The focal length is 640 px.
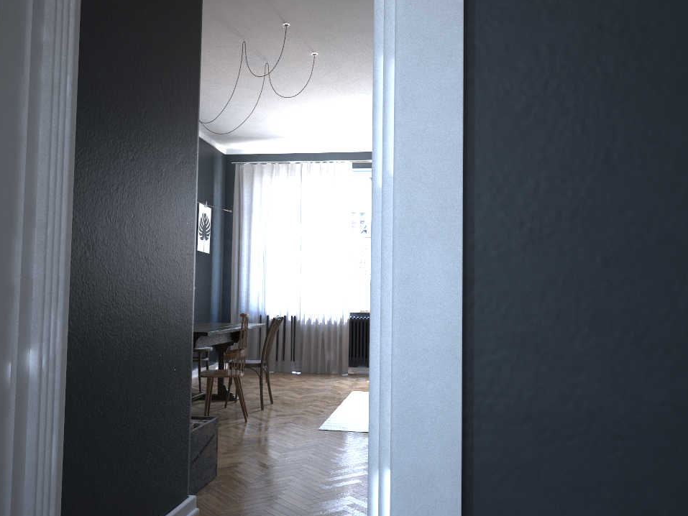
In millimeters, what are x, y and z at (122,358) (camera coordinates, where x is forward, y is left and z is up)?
(2272, 793, -362)

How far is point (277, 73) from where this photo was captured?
5747 millimetres

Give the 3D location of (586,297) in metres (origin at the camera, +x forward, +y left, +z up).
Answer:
(0.69, -0.26, -0.04)

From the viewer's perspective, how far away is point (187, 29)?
2.86 metres

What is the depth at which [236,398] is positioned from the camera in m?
5.91

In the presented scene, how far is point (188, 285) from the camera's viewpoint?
2880mm

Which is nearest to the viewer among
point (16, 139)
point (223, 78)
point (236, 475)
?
point (16, 139)

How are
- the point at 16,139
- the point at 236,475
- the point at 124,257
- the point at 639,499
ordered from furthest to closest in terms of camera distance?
the point at 236,475 > the point at 124,257 > the point at 16,139 > the point at 639,499

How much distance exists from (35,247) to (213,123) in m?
5.92

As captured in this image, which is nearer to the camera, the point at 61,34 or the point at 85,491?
the point at 61,34

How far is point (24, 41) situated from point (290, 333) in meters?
6.77

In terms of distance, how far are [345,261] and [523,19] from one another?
24.8 feet

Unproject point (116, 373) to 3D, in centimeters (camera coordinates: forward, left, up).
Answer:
(223, 80, -41)

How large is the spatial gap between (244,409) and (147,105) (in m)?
3.12

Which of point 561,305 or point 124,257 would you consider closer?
point 561,305

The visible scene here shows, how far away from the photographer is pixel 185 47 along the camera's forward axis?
9.29ft

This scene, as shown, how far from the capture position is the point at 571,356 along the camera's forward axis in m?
0.69

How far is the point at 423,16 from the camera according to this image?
702 millimetres

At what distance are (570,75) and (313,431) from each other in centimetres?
430

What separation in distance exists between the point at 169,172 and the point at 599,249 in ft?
7.36

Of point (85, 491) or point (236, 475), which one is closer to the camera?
point (85, 491)

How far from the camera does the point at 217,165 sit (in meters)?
8.53

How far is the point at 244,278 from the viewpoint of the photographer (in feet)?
28.0
